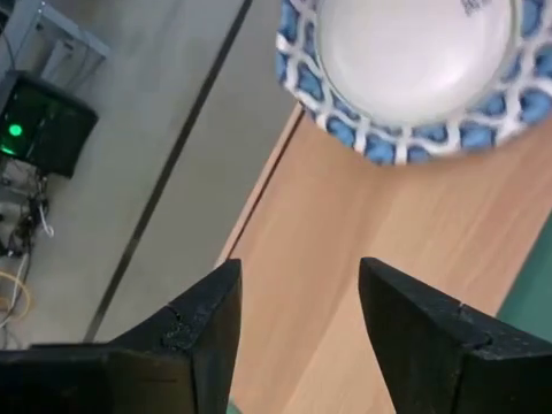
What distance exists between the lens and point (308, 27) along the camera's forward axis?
10.02 inches

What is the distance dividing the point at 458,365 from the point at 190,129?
201.8cm

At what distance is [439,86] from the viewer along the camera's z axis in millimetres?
242

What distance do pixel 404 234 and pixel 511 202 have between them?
0.07 metres

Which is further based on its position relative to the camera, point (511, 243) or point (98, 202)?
point (98, 202)

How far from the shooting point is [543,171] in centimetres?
22.7

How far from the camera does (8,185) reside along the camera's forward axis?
2827mm

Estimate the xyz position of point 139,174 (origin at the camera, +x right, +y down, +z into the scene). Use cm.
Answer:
(-78.5, -18.8, 212.0)

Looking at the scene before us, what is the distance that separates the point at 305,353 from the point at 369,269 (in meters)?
0.20

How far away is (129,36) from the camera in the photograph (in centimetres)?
264.1

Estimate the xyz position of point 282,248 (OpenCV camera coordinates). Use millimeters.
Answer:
(5, 35, 311)

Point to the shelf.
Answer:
(400,259)

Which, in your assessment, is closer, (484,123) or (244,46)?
(484,123)

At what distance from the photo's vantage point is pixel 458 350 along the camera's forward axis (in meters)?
0.06

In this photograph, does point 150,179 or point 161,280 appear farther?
point 150,179

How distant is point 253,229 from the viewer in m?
0.33

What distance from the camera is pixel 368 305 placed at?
97 mm

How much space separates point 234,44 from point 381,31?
1.87 meters
